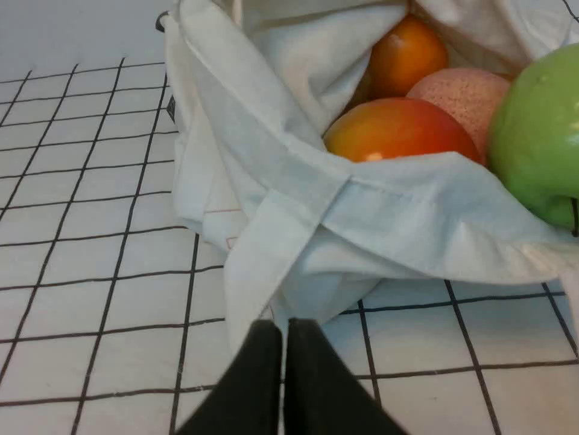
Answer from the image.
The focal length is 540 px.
Check: the bag at [397, 206] nearer than 300 millimeters to camera?
Yes

Which is farther away in this picture, the spot at [225, 419] or the spot at [330, 266]?
The spot at [330, 266]

How far into the scene is the spot at [555, 130], counting from the camera?
Approximately 213 millimeters

The spot at [79, 162] or the spot at [368, 105], farther from camera?
The spot at [79, 162]

Estimate the camera's range to the spot at [295, 32].
Approximately 268 millimeters

